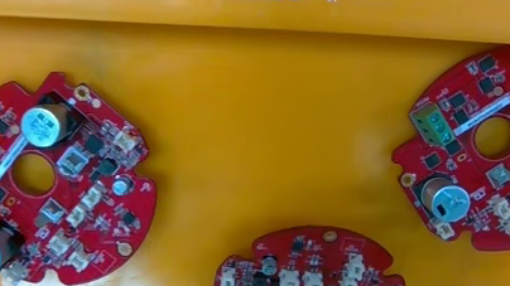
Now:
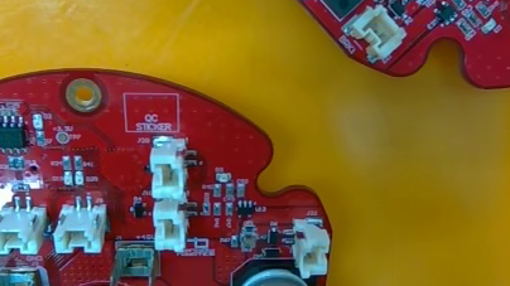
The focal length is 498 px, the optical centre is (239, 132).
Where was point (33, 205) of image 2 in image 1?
[294, 270]
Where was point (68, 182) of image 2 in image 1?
[311, 263]
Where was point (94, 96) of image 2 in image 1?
[333, 236]
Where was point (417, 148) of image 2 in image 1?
[445, 259]
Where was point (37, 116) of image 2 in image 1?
[310, 240]
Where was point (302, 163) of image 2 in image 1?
[395, 259]
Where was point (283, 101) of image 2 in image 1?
[394, 235]
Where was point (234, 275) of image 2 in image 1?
out of view
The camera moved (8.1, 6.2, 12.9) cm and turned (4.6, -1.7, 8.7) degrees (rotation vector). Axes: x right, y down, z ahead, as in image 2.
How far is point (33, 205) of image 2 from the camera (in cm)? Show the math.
Same point in image 1: (294, 270)
Lens distortion: small
Without the rotation = (294, 270) rotated by (-4.6, 1.7, -8.7) degrees = (335, 303)
Shift in x = 335 - 33 = 302 px
Pixels from centre = 335 - 239 = 96 px
Depth = (focal length · move right - pixels from centre · move ahead) / shift = (498 · 8.1 - 96 · 12.9) / 302 = (4033.8 - 1238.4) / 302 = 2795.4 / 302 = 9.3 cm
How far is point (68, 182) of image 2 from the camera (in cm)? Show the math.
Same point in image 1: (311, 263)
Lens distortion: small
Without the rotation = (311, 263) rotated by (-4.6, 1.7, -8.7) degrees = (351, 293)
Shift in x = 351 - 68 = 283 px
Pixels from centre = 351 - 239 = 112 px
Depth = (focal length · move right - pixels from centre · move ahead) / shift = (498 · 8.1 - 112 · 12.9) / 283 = (4033.8 - 1444.8) / 283 = 2589 / 283 = 9.1 cm
